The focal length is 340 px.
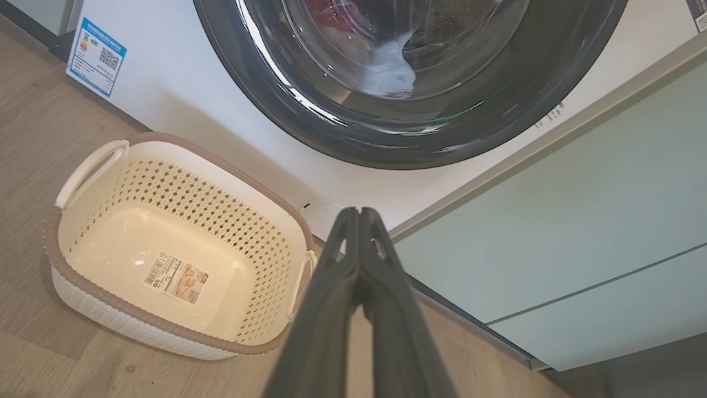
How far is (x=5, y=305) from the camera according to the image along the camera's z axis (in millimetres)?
387

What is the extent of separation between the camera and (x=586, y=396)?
1.196 m

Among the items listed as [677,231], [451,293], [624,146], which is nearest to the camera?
[624,146]

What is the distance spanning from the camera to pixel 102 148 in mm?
384

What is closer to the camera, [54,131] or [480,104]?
[480,104]

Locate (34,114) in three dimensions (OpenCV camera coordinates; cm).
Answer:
(-49.0, -12.9, 51.0)

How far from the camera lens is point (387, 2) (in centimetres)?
40.6

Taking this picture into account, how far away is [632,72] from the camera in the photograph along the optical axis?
39.6cm

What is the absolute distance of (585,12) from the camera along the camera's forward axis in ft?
1.123

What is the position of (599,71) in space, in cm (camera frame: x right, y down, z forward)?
(31.1, -16.2, 39.7)

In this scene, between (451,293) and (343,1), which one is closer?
(343,1)

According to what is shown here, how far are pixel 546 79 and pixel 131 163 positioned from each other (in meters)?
0.542

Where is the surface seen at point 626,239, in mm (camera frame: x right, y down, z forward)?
(521, 80, 616)

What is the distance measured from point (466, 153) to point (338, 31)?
9.60 inches

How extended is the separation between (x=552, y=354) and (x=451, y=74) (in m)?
0.949

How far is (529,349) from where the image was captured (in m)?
0.982

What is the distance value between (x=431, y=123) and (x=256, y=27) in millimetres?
262

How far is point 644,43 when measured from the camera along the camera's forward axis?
37.1 cm

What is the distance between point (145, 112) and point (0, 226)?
0.249 meters

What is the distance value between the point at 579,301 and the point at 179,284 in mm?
848

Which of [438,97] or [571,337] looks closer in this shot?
[438,97]

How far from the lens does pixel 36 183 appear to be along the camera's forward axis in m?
0.466

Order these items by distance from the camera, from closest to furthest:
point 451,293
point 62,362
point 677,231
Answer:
point 62,362, point 677,231, point 451,293
